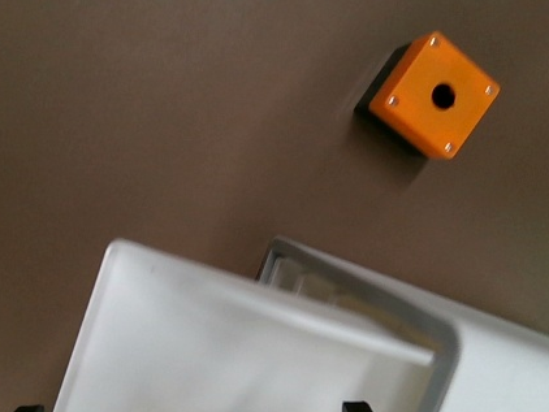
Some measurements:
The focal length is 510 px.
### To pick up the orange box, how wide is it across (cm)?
Something like 8.5 cm.

